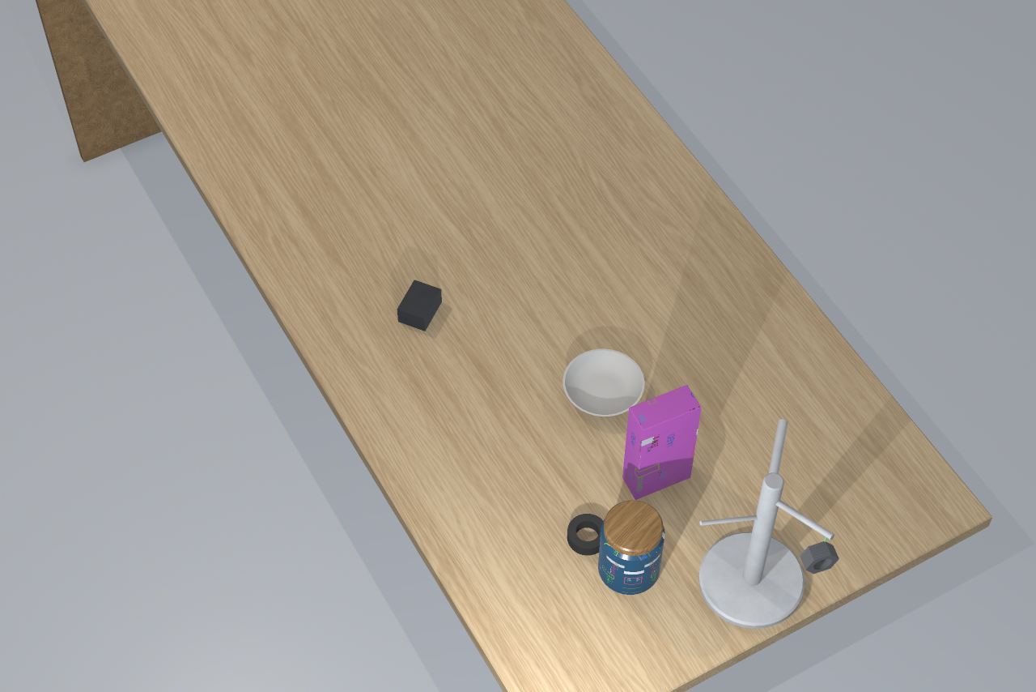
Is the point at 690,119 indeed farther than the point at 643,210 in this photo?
Yes

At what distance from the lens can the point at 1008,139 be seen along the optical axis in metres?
4.011

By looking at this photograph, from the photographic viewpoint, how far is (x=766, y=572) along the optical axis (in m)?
2.464

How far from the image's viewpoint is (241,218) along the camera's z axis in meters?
2.837

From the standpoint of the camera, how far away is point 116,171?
155.48 inches

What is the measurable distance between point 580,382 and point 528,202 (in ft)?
1.156

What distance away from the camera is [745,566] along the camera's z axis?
242.9cm

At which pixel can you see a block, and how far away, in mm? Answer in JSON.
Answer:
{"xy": [419, 305], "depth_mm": 2700}

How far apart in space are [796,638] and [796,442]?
817 millimetres

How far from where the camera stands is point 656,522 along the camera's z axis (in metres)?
2.386

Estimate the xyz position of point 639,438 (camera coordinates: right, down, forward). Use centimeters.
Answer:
(16.2, 12.3, 242.4)

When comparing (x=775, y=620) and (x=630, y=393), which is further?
(x=630, y=393)

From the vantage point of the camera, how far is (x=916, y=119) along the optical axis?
13.269 ft

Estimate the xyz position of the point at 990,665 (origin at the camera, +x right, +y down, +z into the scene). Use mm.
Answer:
(851, 575, 3279)

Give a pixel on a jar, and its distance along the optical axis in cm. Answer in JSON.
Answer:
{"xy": [630, 547], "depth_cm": 236.5}

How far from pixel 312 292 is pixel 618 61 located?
1596 mm

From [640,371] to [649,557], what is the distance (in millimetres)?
355

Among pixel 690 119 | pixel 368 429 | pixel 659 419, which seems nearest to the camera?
pixel 659 419

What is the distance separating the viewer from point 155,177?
12.923 feet
